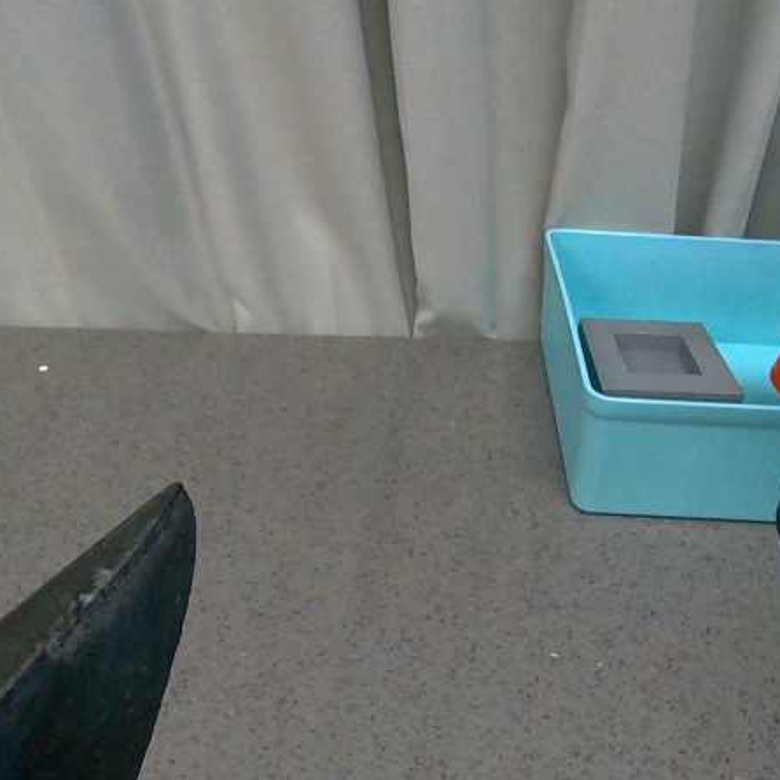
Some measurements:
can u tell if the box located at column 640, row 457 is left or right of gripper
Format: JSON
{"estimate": "right"}

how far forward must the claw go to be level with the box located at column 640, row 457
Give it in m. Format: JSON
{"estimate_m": 0.263}

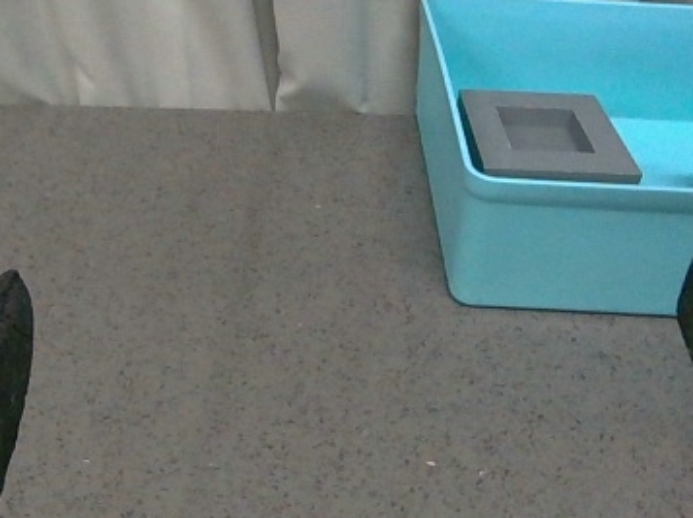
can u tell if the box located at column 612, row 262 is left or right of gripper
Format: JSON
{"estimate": "right"}

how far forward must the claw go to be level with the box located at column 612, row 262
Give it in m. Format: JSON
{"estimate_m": 0.262}

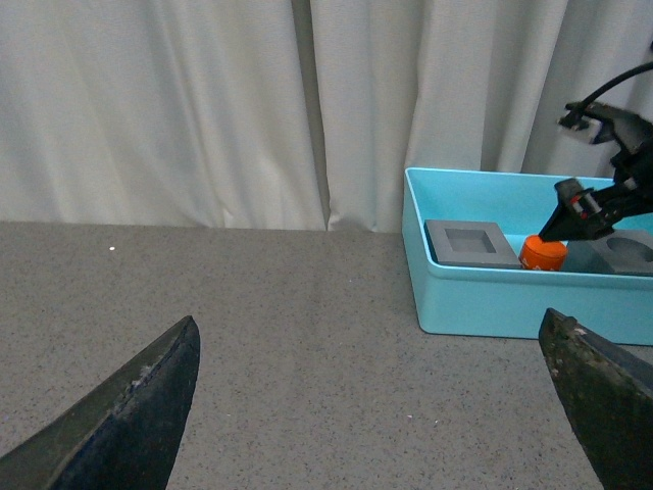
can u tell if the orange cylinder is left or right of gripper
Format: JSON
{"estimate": "right"}

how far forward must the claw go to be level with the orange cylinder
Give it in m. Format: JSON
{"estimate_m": 0.326}

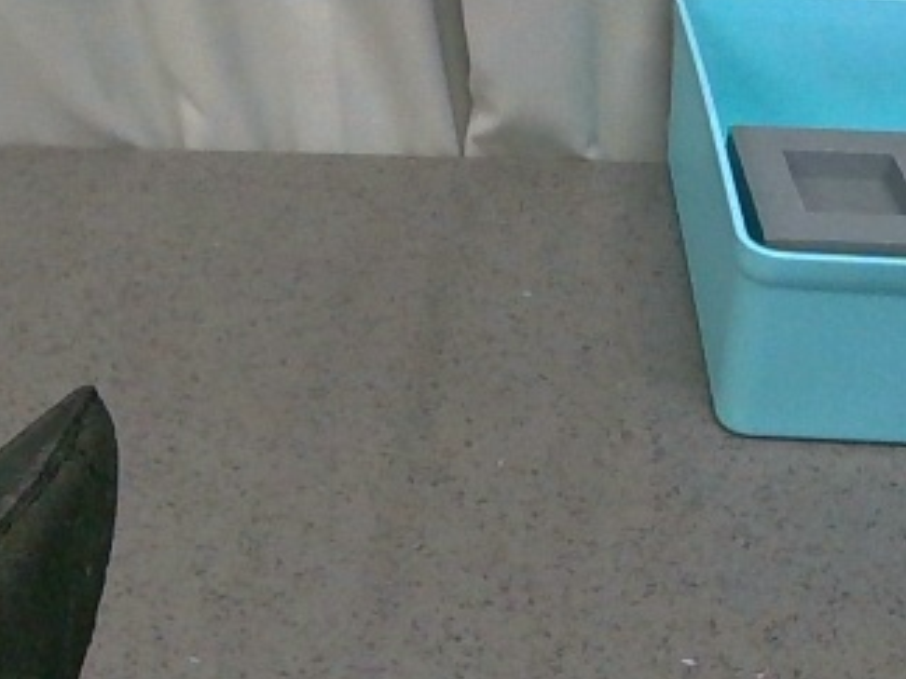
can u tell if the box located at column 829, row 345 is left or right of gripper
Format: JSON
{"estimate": "right"}

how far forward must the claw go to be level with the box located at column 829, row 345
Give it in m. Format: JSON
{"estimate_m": 0.264}

